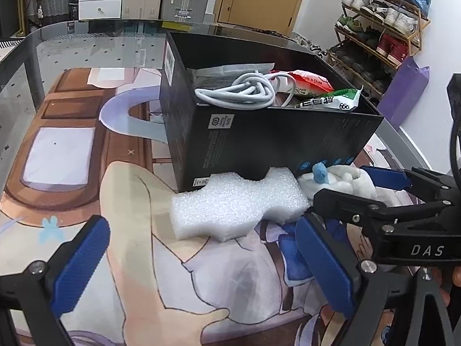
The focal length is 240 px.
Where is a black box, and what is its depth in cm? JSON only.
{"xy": [209, 139], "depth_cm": 13.0}
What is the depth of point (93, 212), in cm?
13.8
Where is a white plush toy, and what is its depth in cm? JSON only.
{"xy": [348, 179], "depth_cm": 15.9}
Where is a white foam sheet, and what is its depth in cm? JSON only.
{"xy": [229, 207], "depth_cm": 13.6}
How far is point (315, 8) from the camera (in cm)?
195.1
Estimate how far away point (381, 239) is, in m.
0.087
